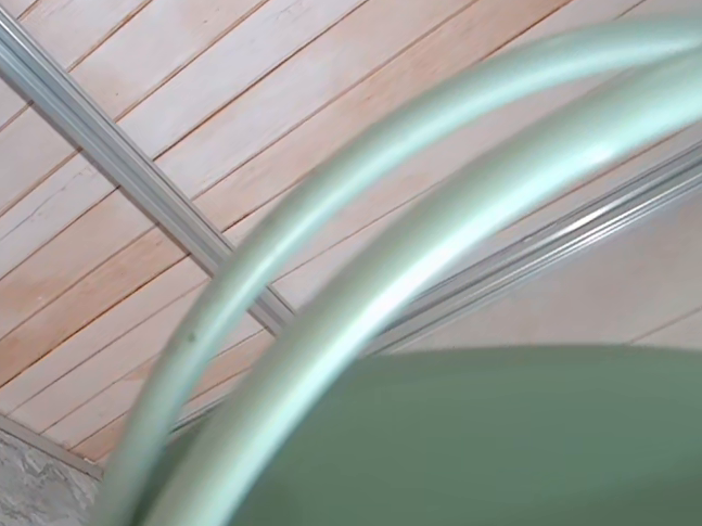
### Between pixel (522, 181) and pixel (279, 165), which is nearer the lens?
I'd say pixel (522, 181).

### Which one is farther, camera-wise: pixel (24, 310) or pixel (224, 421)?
Pixel (24, 310) is the farther one.

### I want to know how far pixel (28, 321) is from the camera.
824 mm from the camera.

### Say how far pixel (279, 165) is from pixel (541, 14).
Approximately 283 mm.

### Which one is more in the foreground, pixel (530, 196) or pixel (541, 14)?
Pixel (530, 196) is nearer the lens.

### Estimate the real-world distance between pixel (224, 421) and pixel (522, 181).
Close to 32 mm.

